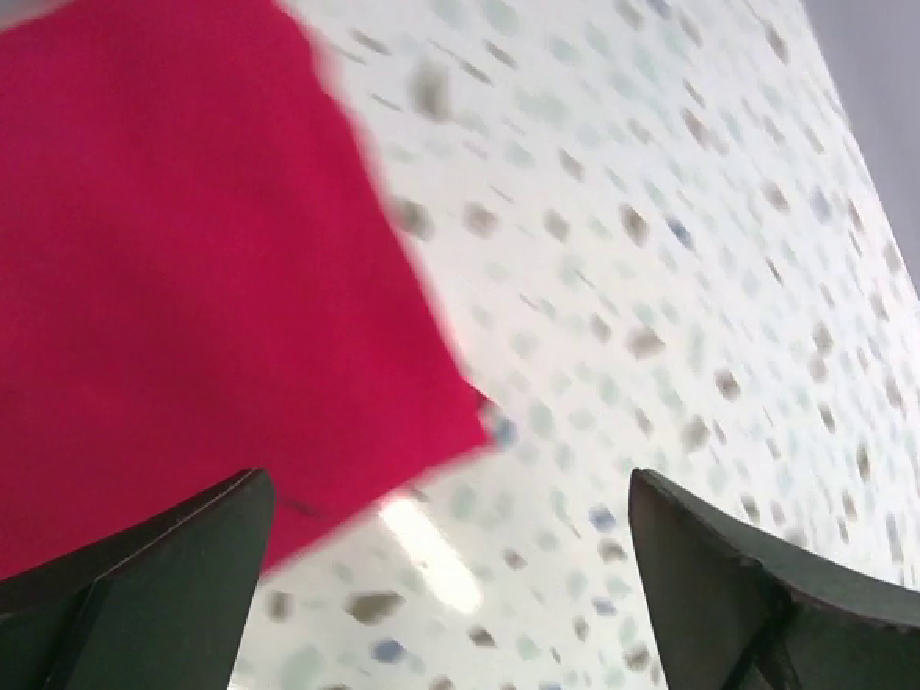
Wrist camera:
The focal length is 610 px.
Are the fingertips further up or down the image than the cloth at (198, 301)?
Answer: down
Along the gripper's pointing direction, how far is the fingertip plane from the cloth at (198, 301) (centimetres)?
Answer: 8.5 centimetres
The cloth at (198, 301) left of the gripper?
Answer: yes
